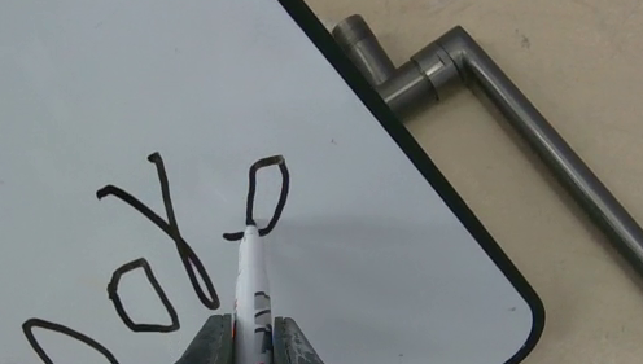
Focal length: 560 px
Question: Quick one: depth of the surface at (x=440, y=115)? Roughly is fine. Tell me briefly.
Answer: 317 mm, roughly.

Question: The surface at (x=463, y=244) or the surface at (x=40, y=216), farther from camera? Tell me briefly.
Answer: The surface at (x=463, y=244) sits farther back.

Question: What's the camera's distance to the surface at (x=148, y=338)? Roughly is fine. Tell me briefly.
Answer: I'd estimate 194 mm.

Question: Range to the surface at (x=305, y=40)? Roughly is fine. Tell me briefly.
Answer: Roughly 165 mm from the viewpoint.

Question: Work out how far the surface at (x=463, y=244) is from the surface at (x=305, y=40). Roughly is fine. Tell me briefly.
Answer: Estimated: 103 mm.

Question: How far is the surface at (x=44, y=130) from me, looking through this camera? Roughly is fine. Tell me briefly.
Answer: Close to 156 mm.

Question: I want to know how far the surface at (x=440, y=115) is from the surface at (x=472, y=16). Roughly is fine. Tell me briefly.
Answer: Roughly 60 mm.

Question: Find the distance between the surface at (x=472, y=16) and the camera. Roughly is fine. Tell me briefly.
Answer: The surface at (x=472, y=16) sits about 329 mm away.

